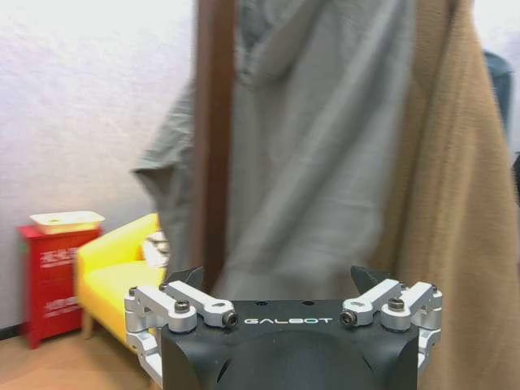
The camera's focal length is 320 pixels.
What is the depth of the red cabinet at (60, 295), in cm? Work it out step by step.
Real size ~ 53.3 cm
Opposite edges: (60, 233), (60, 333)
Size in pixels = 333 - 233 = 100 px
Distance from the camera = focal length * real size / size in pixels = 320 * 53.3 / 100 = 170.6 cm
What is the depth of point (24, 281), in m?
1.605
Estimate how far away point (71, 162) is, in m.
1.757
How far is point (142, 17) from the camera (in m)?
1.891
